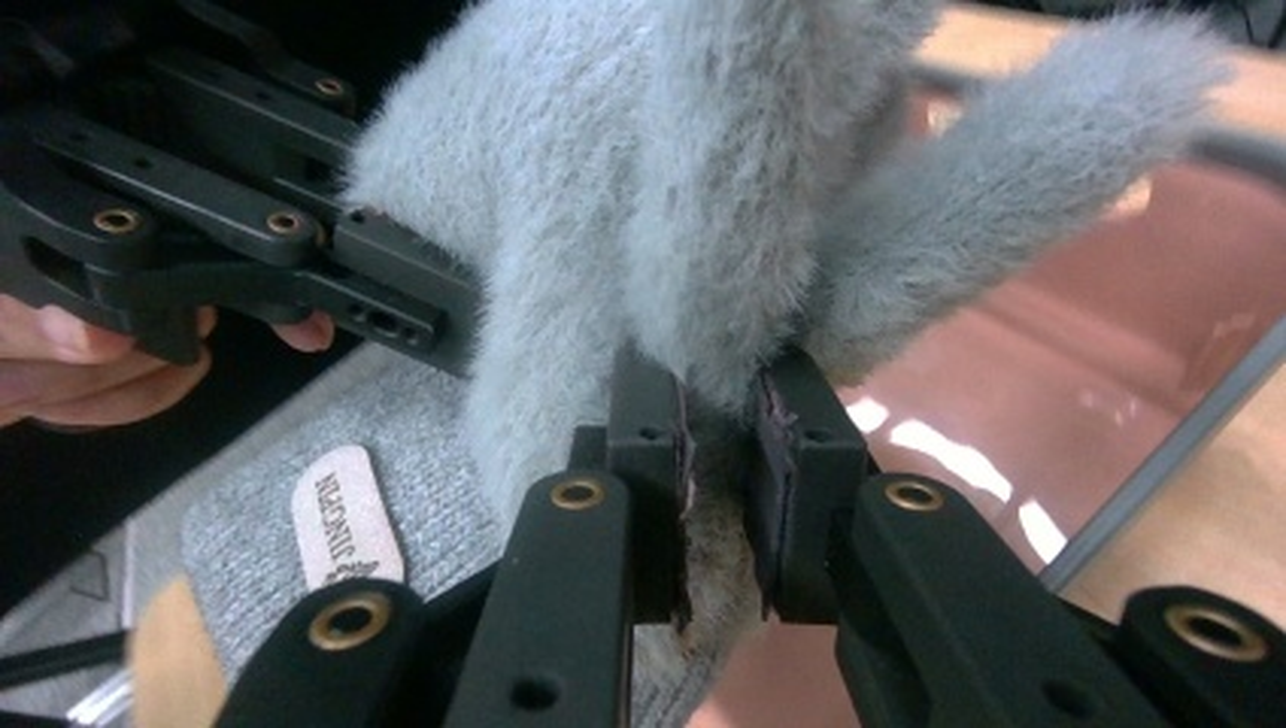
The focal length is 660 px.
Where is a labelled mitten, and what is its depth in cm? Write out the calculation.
Position in the image: (1069, 128)
Edge pixels: (961, 120), (1045, 243)
Apparent size = √((1045 − 961)² + (243 − 120)²) = 149 px
True size ≈ 2.2 cm
Distance from the camera = focal length × true size / apparent size = 660 × 2.2 / 149 = 9.7 cm
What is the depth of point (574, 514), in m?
0.066
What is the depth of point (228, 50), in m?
0.144
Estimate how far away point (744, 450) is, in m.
0.097
